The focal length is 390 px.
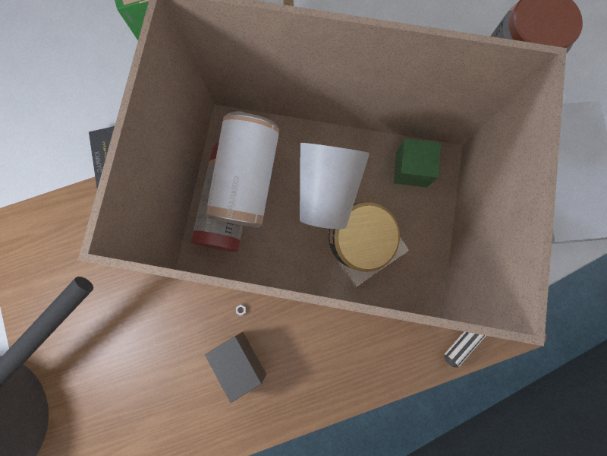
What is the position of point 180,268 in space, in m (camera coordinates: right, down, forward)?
(-0.169, 0.056, 0.536)

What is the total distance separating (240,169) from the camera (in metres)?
0.42

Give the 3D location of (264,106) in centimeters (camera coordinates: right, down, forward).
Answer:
(-5.5, -17.2, 55.1)

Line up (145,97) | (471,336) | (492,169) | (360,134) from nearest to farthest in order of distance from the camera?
1. (145,97)
2. (492,169)
3. (471,336)
4. (360,134)

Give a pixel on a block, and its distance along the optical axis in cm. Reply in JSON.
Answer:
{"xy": [236, 367], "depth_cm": 46.2}

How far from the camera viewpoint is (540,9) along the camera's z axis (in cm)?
44.4

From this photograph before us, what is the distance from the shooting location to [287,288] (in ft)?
1.74

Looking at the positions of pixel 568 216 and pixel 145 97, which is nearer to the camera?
pixel 145 97

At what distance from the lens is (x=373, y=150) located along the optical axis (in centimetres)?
56.1

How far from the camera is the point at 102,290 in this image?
0.54m

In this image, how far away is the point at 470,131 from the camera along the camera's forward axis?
51.7 cm

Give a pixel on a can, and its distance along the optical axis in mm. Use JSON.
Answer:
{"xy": [243, 169], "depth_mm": 425}

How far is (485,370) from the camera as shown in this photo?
108.4cm

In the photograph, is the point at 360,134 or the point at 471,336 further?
the point at 360,134

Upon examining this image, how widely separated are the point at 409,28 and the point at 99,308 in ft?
1.66

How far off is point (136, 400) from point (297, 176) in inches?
14.47

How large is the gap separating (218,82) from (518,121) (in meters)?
0.36

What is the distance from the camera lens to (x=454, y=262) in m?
0.51

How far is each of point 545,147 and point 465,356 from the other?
282 millimetres
